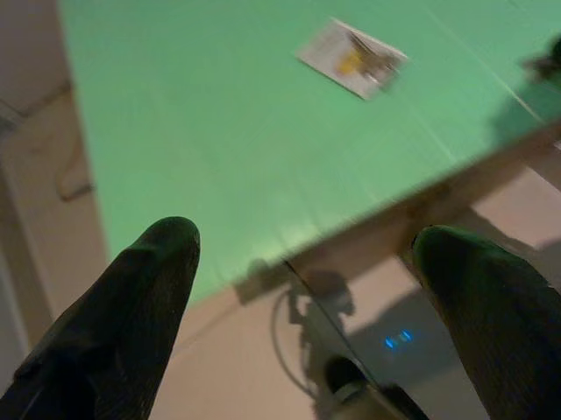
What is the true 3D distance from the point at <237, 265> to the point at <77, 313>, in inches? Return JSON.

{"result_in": 7.4}

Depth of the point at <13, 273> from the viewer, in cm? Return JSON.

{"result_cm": 81.3}

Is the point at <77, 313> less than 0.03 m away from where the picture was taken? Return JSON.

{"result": false}

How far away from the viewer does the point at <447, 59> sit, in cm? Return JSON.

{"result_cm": 27.0}

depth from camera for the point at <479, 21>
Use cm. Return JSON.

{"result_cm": 27.6}

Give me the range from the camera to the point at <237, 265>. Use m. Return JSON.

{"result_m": 0.245}

